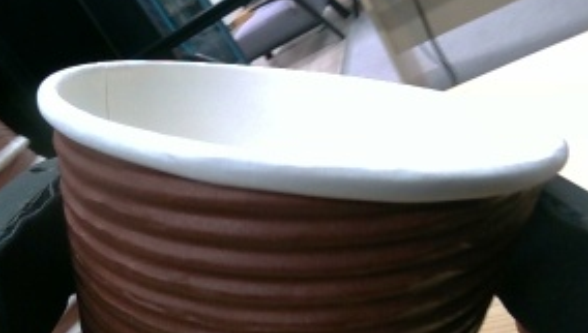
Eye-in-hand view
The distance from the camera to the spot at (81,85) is 8 cm.
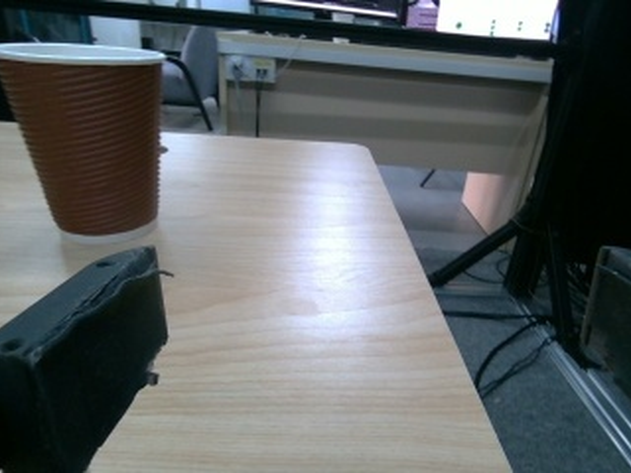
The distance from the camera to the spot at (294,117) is 158 cm.
